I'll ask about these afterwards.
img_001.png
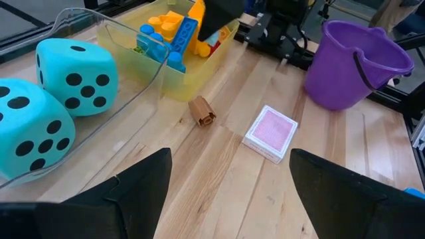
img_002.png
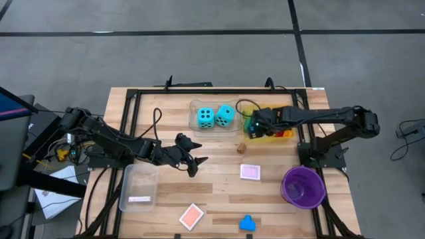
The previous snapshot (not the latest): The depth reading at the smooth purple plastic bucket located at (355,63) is 0.342 m.
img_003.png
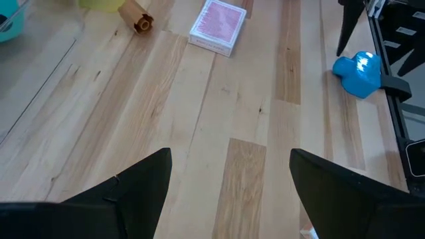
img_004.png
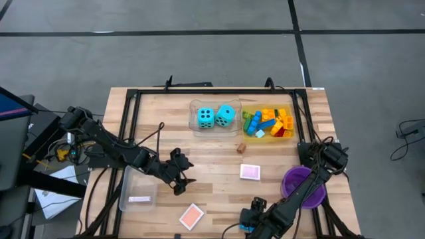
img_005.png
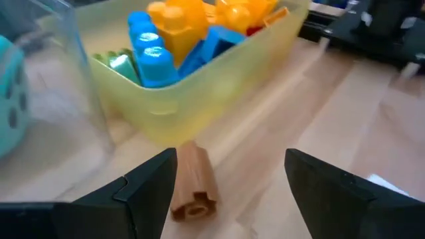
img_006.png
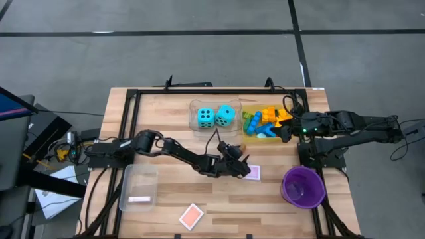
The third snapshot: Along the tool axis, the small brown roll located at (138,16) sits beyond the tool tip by 0.227 m.
